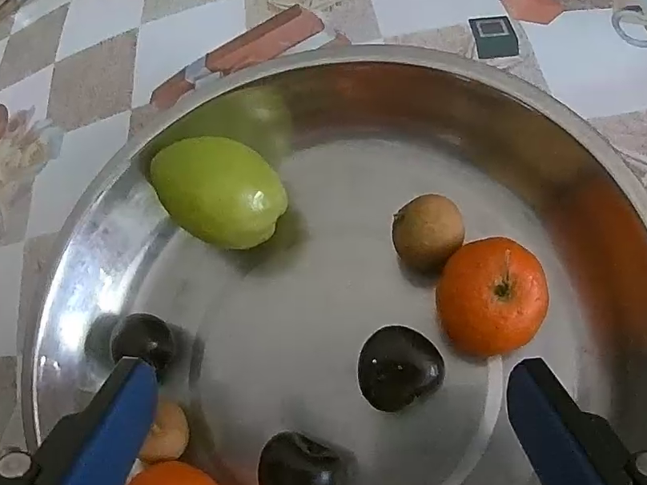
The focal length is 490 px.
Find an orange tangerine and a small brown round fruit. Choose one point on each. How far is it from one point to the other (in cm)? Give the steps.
Orange tangerine: at (492, 296), depth ≈ 13.9 cm
Small brown round fruit: at (427, 229), depth ≈ 15.8 cm
Offset in the image plane ≈ 2.6 cm
Depth offset = 15.8 − 13.9 = 1.9 cm
Total distance = √(offset in the image plane² + depth offset²) = √(2.6² + 1.9²) = 3.2 cm
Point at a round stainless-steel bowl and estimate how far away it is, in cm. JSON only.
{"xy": [634, 194], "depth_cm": 13.5}
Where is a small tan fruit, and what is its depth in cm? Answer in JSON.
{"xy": [166, 430], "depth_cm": 15.5}
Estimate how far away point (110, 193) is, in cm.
18.4
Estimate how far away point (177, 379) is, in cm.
18.1
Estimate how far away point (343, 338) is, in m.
0.174
